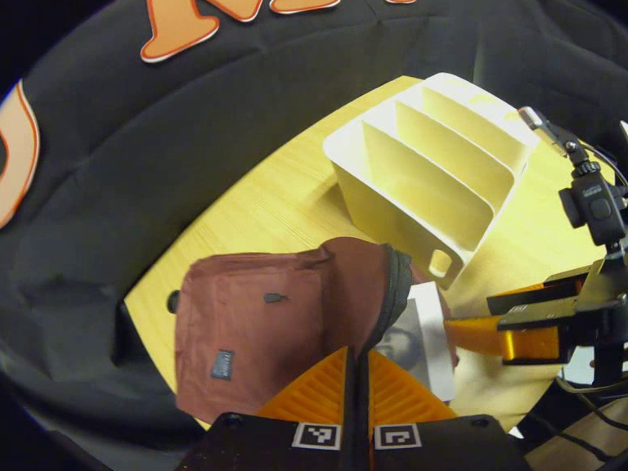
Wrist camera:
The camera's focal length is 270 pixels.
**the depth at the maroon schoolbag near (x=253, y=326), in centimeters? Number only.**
33.8

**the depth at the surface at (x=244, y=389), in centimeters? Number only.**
28.9

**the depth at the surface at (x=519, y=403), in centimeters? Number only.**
22.0

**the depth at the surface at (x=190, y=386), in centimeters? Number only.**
28.2

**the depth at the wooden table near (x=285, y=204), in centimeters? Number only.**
51.0

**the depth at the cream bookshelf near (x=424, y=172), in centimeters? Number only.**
33.1

